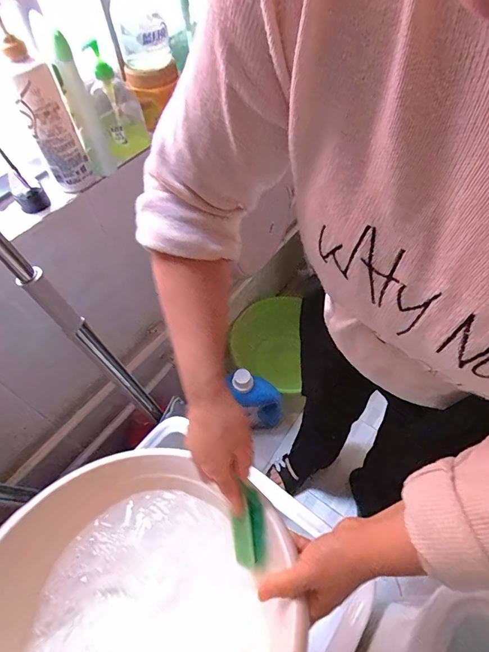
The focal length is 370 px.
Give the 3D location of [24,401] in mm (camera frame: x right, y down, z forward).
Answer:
(-471, 162, 794)

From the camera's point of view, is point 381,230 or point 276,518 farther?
point 276,518

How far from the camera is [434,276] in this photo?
0.23m

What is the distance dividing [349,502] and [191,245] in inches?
41.70

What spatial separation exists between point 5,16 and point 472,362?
2.060 ft

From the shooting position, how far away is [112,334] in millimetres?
863

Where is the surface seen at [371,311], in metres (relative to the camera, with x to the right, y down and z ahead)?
(0.102, -0.012, 0.296)

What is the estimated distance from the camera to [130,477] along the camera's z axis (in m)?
0.47

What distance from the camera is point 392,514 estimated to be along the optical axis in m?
0.33

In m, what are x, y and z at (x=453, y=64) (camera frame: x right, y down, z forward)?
(0.095, -0.119, 0.168)

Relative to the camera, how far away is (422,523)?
29.9 centimetres

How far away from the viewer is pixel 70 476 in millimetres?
441

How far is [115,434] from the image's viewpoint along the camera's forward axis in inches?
36.80

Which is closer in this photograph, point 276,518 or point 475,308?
point 475,308

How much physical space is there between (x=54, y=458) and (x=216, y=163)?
86.4 cm

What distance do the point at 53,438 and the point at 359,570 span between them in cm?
68.7

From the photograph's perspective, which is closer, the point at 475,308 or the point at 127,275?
the point at 475,308

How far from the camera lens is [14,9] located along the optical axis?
471 millimetres

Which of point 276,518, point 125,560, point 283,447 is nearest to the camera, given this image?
point 276,518

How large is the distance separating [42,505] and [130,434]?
1.780 feet

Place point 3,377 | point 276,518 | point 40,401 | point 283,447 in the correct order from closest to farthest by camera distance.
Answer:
point 276,518, point 3,377, point 40,401, point 283,447

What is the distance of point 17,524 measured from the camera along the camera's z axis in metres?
0.39

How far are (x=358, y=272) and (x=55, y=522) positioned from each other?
424mm
